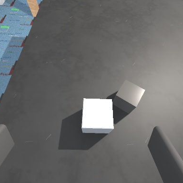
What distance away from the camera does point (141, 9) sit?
0.446 m

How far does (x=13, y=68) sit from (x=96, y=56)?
103.4 centimetres

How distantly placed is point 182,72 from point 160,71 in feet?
0.194

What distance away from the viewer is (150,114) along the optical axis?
0.258 meters

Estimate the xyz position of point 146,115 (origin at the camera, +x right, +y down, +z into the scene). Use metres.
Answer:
(0.118, 0.052, 0.256)

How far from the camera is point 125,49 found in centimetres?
34.5

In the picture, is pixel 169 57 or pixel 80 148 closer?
pixel 80 148

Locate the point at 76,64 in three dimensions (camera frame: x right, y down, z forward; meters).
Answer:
(-0.038, -0.071, 0.315)

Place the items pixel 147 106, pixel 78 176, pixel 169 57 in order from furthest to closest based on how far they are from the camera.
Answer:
pixel 169 57 > pixel 147 106 > pixel 78 176

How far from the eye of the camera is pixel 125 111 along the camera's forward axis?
10.14 inches

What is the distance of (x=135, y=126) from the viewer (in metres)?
0.245

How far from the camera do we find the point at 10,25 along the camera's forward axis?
133.6 centimetres

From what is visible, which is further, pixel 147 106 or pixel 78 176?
pixel 147 106

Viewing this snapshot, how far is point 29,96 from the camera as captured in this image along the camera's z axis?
0.269m

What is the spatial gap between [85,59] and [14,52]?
1.144 m

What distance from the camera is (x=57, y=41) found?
0.353 metres

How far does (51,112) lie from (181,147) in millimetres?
268
